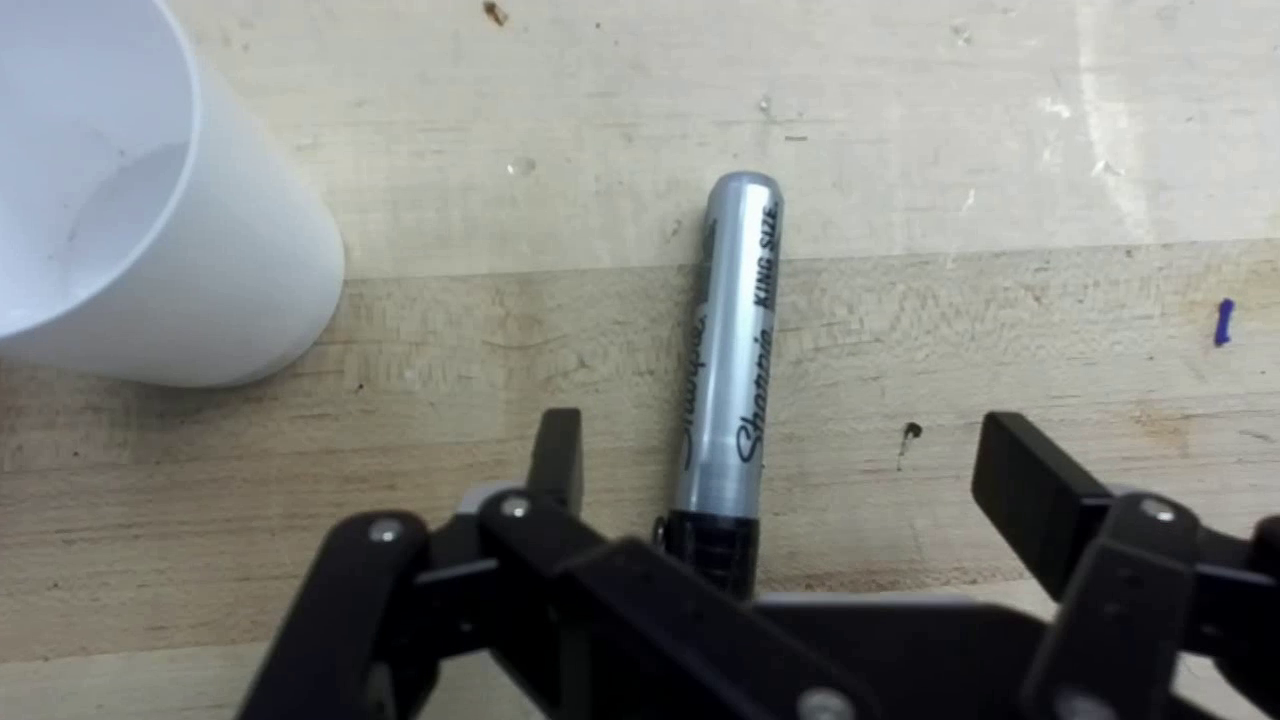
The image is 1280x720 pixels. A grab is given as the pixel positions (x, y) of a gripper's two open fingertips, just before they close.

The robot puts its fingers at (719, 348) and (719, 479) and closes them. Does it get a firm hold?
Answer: No

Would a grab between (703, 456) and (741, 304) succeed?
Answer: No

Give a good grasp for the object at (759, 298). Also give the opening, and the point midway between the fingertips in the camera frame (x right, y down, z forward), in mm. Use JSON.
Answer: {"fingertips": [[643, 368], [800, 388]], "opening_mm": 43, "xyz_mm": [21, 5, 196]}

